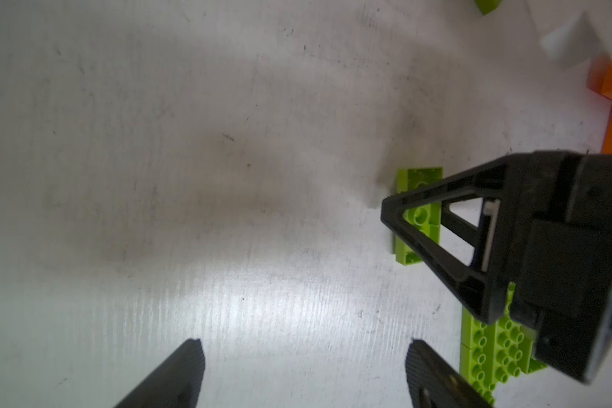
Q1. how far left right up down to get on the lime green plastic brick located at (423,217)
Use cm.
A1. 8.0 right, 1.4 up

Q2. Teleop check — nudging the hand 20 cm forward, would it still be short of the lime green plastic brick located at (423,217)? Return a boolean.
A2. False

